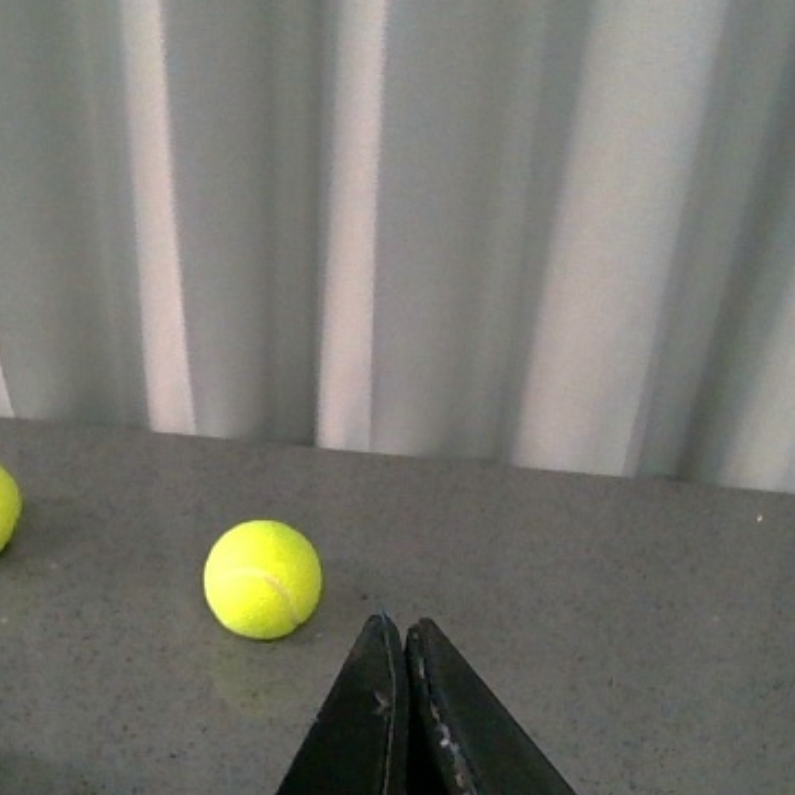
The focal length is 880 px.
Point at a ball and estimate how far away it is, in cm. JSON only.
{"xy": [262, 578], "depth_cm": 48.3}
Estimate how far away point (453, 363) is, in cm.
66.3
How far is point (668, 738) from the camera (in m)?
0.454
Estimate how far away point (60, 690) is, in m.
0.471
